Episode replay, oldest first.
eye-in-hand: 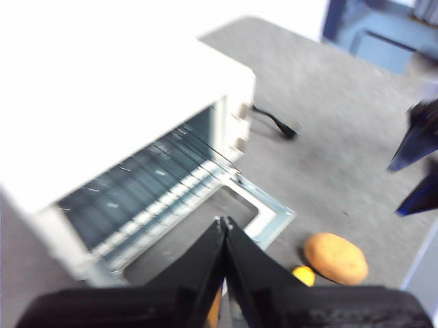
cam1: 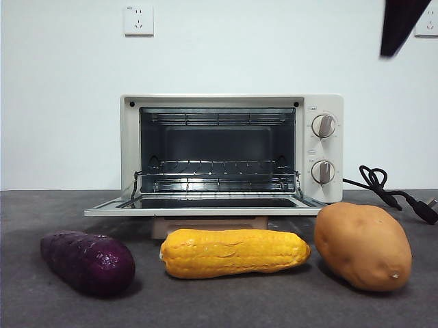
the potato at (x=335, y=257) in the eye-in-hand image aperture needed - 6.5 cm
